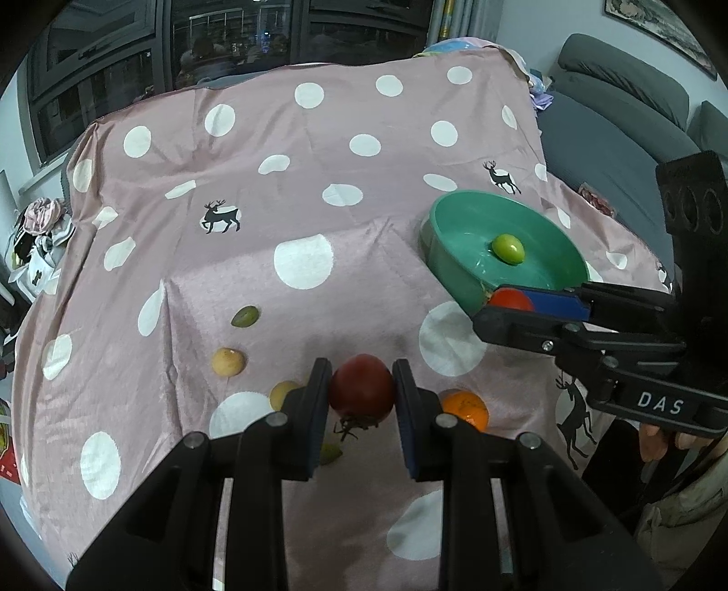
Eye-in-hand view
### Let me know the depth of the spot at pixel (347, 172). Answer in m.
0.484 metres.

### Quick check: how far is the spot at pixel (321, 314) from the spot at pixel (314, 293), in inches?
1.1 inches.

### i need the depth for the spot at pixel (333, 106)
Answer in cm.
51.6 centimetres.

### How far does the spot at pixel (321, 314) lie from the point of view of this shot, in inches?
11.1 inches.

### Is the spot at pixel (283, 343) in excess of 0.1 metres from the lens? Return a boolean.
True

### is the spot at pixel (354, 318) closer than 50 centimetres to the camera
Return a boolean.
True

